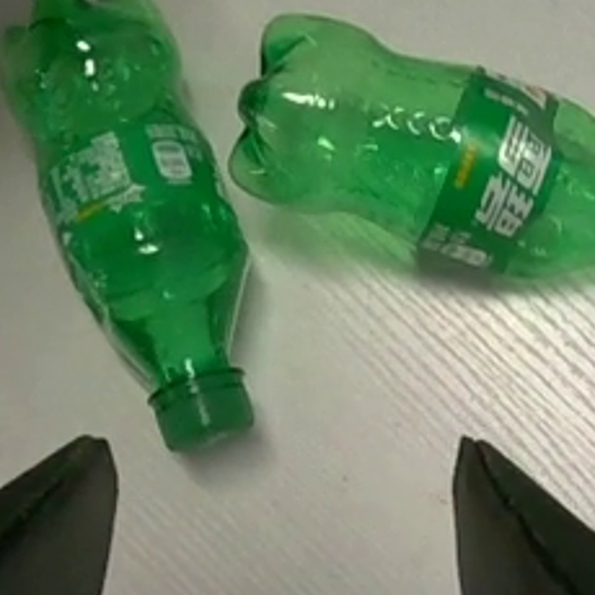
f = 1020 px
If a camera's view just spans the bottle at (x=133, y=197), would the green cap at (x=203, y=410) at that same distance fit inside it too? Yes
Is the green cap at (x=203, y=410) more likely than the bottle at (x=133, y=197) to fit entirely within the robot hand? Yes
